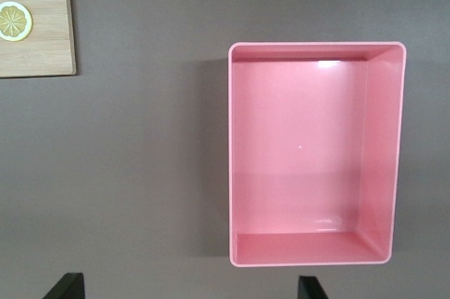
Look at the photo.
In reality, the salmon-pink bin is 257 mm wide.
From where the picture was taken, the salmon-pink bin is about 598 mm away.
